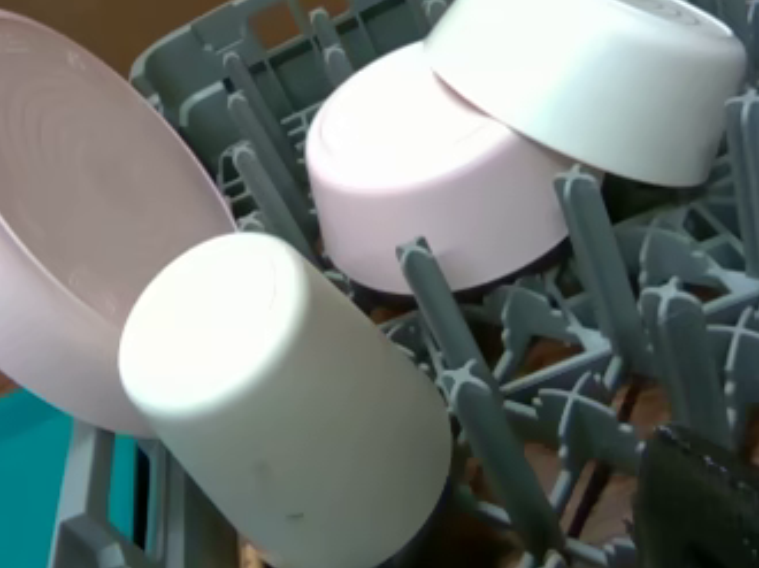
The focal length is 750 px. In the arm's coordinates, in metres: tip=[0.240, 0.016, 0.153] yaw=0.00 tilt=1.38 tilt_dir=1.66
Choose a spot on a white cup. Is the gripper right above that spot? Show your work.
White cup: pixel (293, 408)
Going straight down, the gripper lands: below the image
Offset right in the image ≈ -0.025 m
Offset up in the image ≈ 0.056 m
Image right, in the arm's axes = (cos(yaw), sin(yaw)) = (cos(0.00), sin(0.00)) = (1.000, 0.000)
Image up, in the arm's axes = (-sin(yaw), cos(yaw)) = (0.000, 1.000)
Move = offset right · image right + offset up · image up = -0.025 · (1.000, 0.000) + 0.056 · (0.000, 1.000) = (-0.025, 0.056) m
New position = tip + move = (0.240, 0.016) + (-0.025, 0.056) = (0.215, 0.072) m
Length of the move = √((-0.025)² + 0.056²) = 0.061 m
Lined up (within 0.02 m)? 0.061 ≥ 0.02, so no
